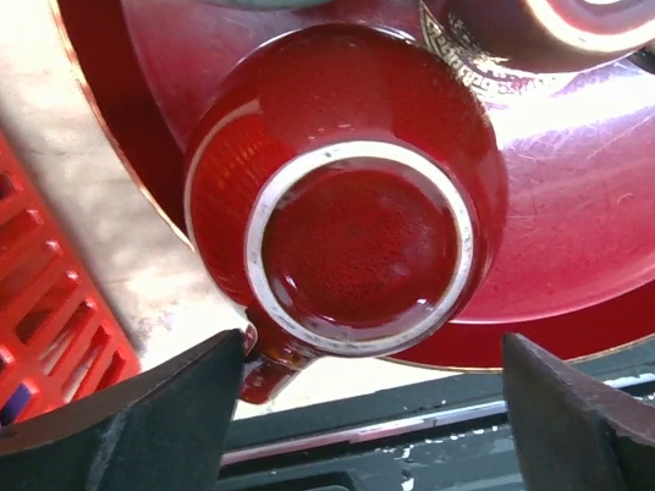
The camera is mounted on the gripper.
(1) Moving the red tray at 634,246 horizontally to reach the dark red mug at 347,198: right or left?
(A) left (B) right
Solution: A
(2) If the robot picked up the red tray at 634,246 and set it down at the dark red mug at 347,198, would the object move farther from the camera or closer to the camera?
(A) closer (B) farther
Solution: A
